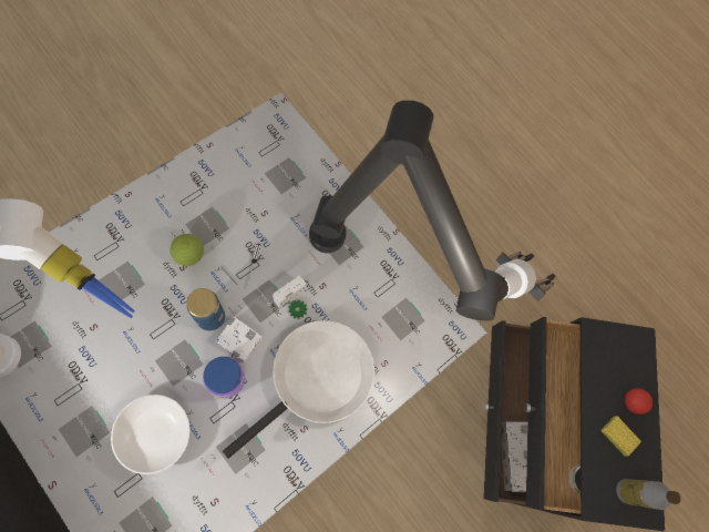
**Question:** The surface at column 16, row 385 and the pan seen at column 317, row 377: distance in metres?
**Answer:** 0.69 m

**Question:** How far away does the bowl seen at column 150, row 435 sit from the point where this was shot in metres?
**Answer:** 1.27 m

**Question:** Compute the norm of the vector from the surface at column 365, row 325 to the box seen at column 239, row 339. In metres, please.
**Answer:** 0.31 m

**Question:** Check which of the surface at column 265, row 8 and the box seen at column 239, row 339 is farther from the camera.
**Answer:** The surface at column 265, row 8

